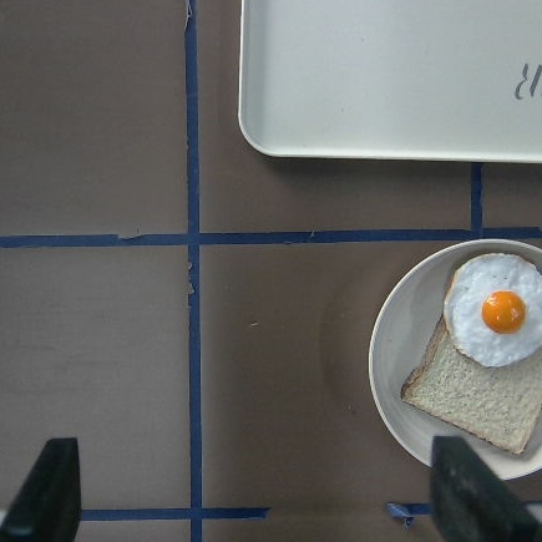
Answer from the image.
When the bread @ (x=494, y=404) is moved to the plate @ (x=410, y=312), is the motion up or down in the image?
(A) down (B) up
B
Determine if the bread @ (x=494, y=404) sits right or left of the plate @ (x=410, y=312) in the picture.
(A) right (B) left
A
Is the gripper's fingertip position short of the bread @ (x=494, y=404) after moving 60 cm forward?
(A) No (B) Yes
A
